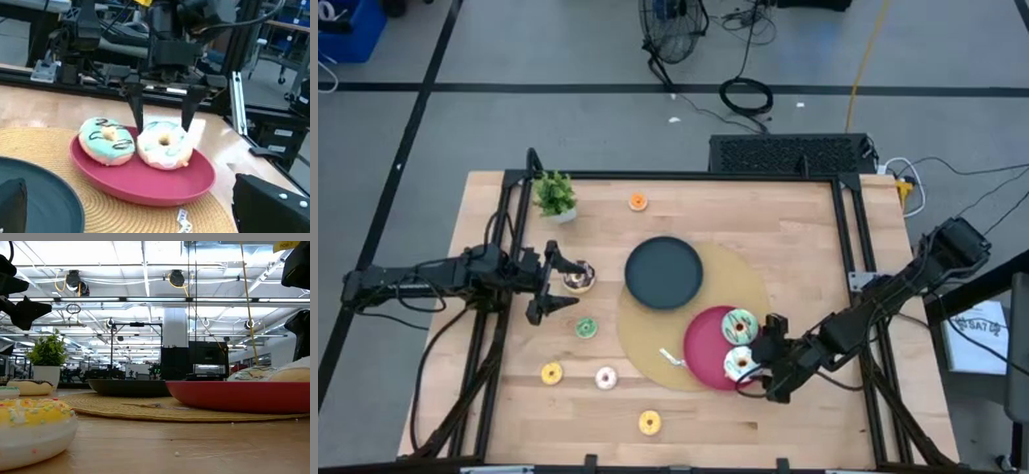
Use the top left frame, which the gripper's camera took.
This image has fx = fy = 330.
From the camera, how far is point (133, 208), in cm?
The depth is 38.7 centimeters.

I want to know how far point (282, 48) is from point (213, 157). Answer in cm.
They're about 435.6 centimeters apart.

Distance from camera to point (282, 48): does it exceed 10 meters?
No.

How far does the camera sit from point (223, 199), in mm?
Its depth is about 460 millimeters.

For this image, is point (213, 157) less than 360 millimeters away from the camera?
No.

